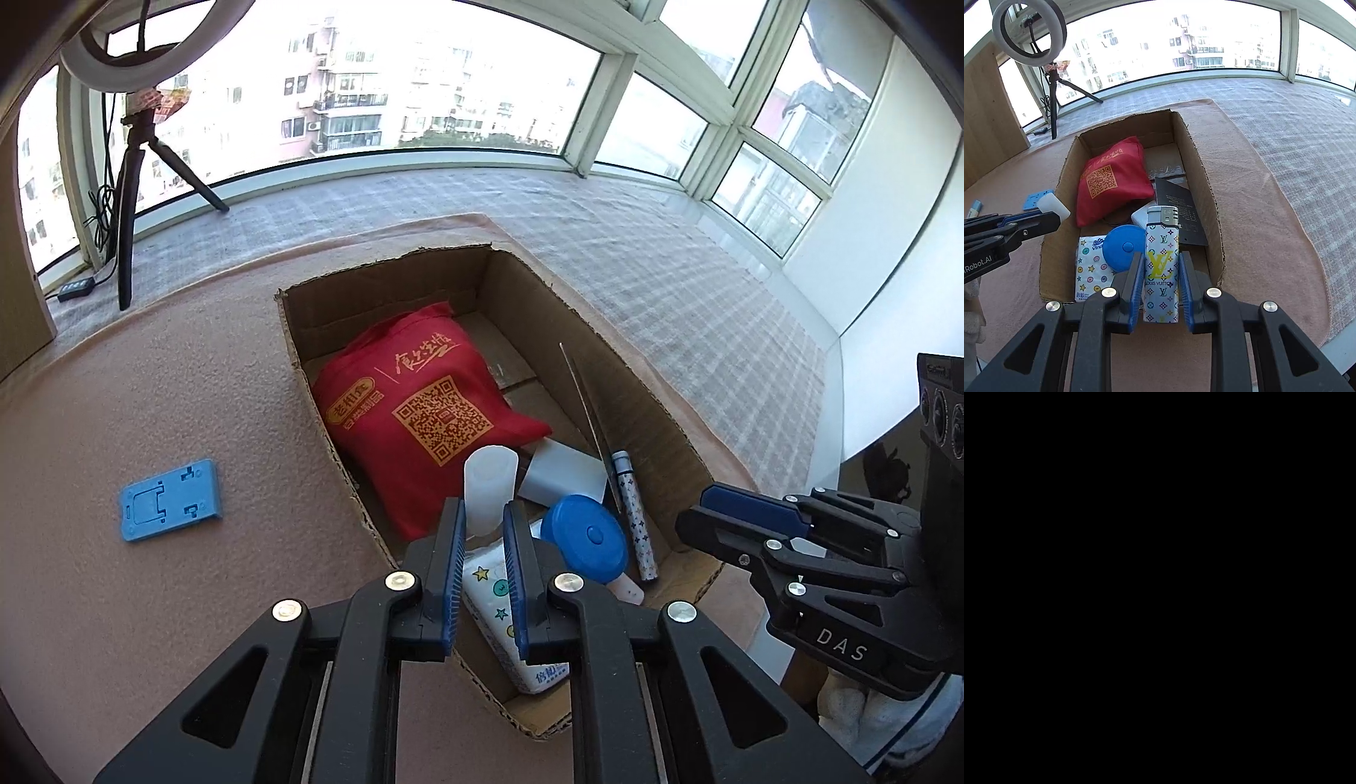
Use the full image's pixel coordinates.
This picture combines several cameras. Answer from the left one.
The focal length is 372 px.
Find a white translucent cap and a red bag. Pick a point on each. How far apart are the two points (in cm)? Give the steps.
White translucent cap: at (489, 483), depth ≈ 11.8 cm
Red bag: at (422, 417), depth ≈ 17.4 cm
Difference in the image plane ≈ 3.7 cm
Depth difference = 17.4 − 11.8 = 5.6 cm
Distance = √(difference in the image plane² + depth difference²) = √(3.7² + 5.6²) = 6.7 cm
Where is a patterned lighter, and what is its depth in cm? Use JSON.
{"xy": [633, 519], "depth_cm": 19.8}
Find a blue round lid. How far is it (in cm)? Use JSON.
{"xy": [583, 537], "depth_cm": 16.8}
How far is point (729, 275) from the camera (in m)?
0.609
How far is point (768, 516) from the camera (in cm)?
13.2
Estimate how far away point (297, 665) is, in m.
0.053
